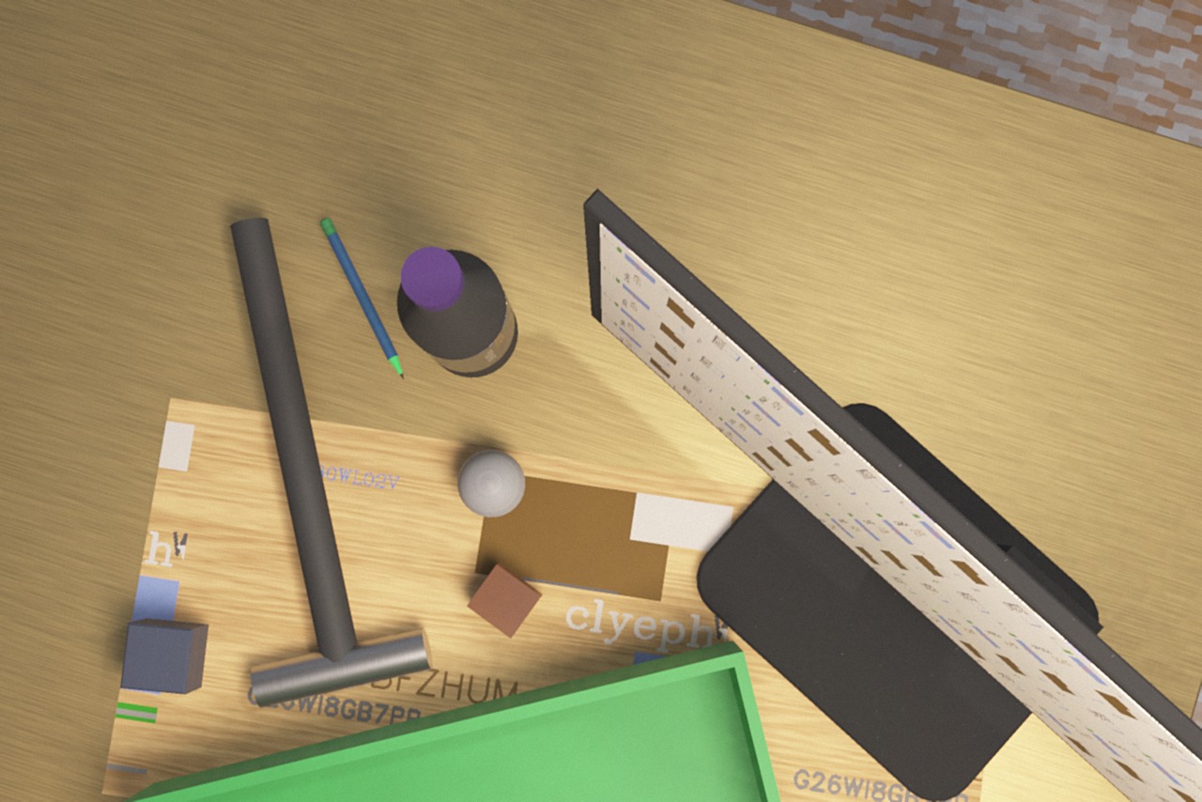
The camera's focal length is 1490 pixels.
Q1. depth of the pen near [361, 294]
In mm, please. Use a full sentence.
A1. The camera sees the pen near [361, 294] at a depth of 967 mm.

Q2. With the monitor near [903, 539] as zero, what's the depth of the hammer near [308, 507]? In mm, please. Use a full sentence.
A2. The offset in depth of the hammer near [308, 507] relative to the monitor near [903, 539] is 286 mm.

Q3. Looking at this photo, what's the depth of pixel [1034, 209]? In mm, please. Use a full sentence.
A3. The estimated depth of pixel [1034, 209] from the camera is 977 mm.

Q4. How far back from the lens is pixel [303, 393]? In mm, please. Tell me briefly.
A4. The distance between the lens and pixel [303, 393] is 954 mm.

Q5. How far are the monitor near [903, 539] and the pen near [361, 294] from each other? In mm, please. Use a full sentence.
A5. The distance separating the monitor near [903, 539] and the pen near [361, 294] is roughly 445 mm.

Q6. distance camera the block near [504, 600]
In mm, please. Use a full sentence.
A6. The image puts the block near [504, 600] at a depth of 931 mm.

